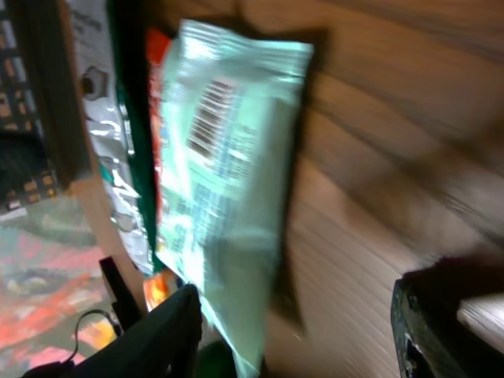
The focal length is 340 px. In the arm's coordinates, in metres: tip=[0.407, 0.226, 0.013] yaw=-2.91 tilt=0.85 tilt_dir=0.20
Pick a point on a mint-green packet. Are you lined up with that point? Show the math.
Mint-green packet: pixel (234, 75)
Going straight down, the gripper lands at: (349, 275)
Gap right in the picture ≈ -0.037 m
Gap up in the picture ≈ 0.060 m
Picture right, in the arm's axes = (cos(yaw), sin(yaw)) = (cos(-2.91), sin(-2.91)) = (-0.973, -0.230)
Picture up, in the arm's axes = (-sin(yaw), cos(yaw)) = (0.230, -0.973)
Move = gap right × picture right + gap up × picture up = -0.037 × (-0.973, -0.230) + 0.060 × (0.230, -0.973) = (0.050, -0.050) m
Goal = tip + move = (0.407, 0.226) + (0.050, -0.050) = (0.457, 0.176) m
Distance to move = √(0.050² + (-0.050)²) = 0.071 m
Lined up (within 0.02 m)? 0.071 ≥ 0.02, so no
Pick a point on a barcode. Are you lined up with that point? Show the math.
Barcode: pixel (213, 109)
Going straight down, the gripper lands at: (349, 275)
Gap right in the picture ≈ -0.039 m
Gap up in the picture ≈ 0.050 m
Picture right, in the arm's axes = (cos(yaw), sin(yaw)) = (cos(-2.91), sin(-2.91)) = (-0.973, -0.230)
Picture up, in the arm's axes = (-sin(yaw), cos(yaw)) = (0.230, -0.973)
Move = gap right × picture right + gap up × picture up = -0.039 × (-0.973, -0.230) + 0.050 × (0.230, -0.973) = (0.049, -0.040) m
Goal = tip + move = (0.407, 0.226) + (0.049, -0.040) = (0.456, 0.186) m
Distance to move = √(0.049² + (-0.040)²) = 0.063 m
Lined up (within 0.02 m)? 0.063 ≥ 0.02, so no
